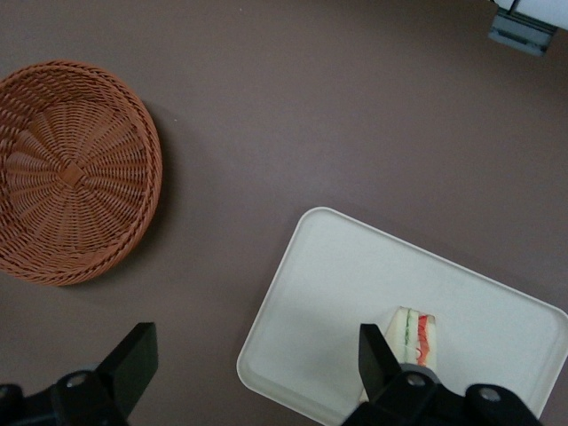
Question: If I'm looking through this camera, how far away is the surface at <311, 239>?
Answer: 0.467 m

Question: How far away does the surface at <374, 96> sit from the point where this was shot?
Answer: 0.469 m

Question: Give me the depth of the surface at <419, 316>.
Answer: 0.449 m

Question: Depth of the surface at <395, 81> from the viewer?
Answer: 0.468 m

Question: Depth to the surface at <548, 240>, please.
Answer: 0.445 m

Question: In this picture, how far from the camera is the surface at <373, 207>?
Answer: 0.464 m

